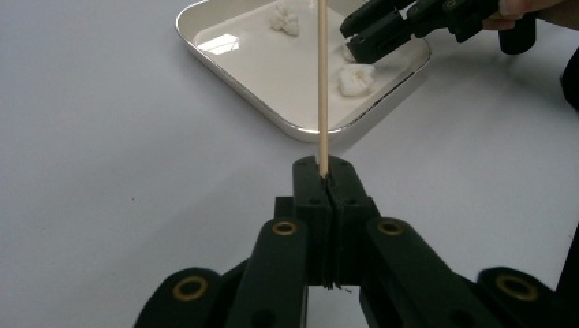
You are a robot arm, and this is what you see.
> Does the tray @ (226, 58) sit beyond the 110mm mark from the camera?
yes
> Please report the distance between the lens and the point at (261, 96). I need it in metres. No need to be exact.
It's roughly 0.20m from the lens.
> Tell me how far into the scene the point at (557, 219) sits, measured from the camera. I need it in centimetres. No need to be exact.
Maybe 17cm.
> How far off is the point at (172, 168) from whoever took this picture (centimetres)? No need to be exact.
It's roughly 16cm from the lens.
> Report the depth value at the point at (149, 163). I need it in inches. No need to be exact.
That's 6in.
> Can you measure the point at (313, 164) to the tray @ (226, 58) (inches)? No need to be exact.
I get 6in.
